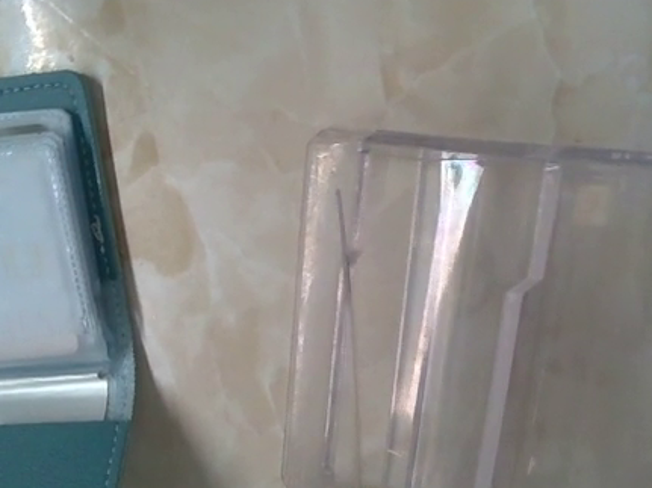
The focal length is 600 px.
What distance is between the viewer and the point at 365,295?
0.165 metres

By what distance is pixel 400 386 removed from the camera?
0.547 feet

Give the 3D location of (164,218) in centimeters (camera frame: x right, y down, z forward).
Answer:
(-4.5, -0.7, 17.1)

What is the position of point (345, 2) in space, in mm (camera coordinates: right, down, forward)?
(5, -62, 158)

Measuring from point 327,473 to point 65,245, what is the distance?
98mm

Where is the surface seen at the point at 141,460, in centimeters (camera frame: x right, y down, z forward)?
(-5.7, 6.7, 18.2)

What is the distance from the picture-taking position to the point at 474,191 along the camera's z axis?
0.158 meters

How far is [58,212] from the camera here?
0.162 metres

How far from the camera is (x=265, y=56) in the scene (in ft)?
0.533

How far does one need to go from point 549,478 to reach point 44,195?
0.161 m

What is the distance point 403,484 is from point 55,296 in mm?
112

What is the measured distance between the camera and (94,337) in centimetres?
16.7

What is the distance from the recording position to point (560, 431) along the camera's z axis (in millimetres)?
163

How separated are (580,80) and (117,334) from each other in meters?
0.145

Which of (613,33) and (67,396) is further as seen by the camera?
(67,396)

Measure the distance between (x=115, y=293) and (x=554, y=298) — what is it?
12.3cm

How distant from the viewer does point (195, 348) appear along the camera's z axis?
0.573 feet

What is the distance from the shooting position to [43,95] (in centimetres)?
16.7

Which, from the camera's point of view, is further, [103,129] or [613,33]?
[103,129]

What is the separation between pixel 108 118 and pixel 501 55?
10.7 cm
